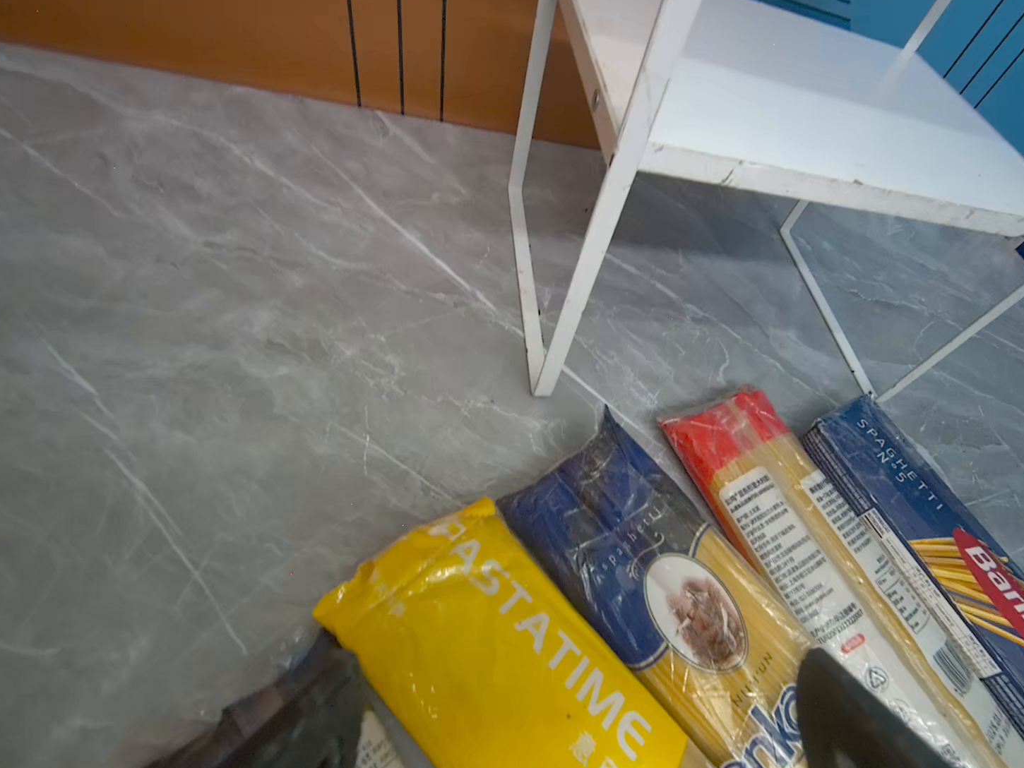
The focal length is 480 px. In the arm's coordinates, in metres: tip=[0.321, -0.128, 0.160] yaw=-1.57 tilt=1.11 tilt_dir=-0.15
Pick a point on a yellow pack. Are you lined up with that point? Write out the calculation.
Yellow pack: at (554, 744)
Going straight down, the gripper lands at: (492, 729)
Gap right in the image ≈ 0.025 m
Gap up in the image ≈ -0.004 m
Image right, in the arm's axes = (cos(yaw), sin(yaw)) = (cos(-1.57), sin(-1.57)) = (0.001, -1.000)
Image up, in the arm's axes = (-sin(yaw), cos(yaw)) = (1.000, 0.001)
Move = gap right * image right + gap up * image up = 0.025 * (0.001, -1.000) + (-0.004) * (1.000, 0.001) = (-0.004, -0.025) m
New position = tip + move = (0.321, -0.128) + (-0.004, -0.025) = (0.317, -0.153) m
Length of the move = sqrt((-0.004)^2 + (-0.025)^2) = 0.025 m
Lined up (within 0.02 m)? 0.025 >= 0.02, so no
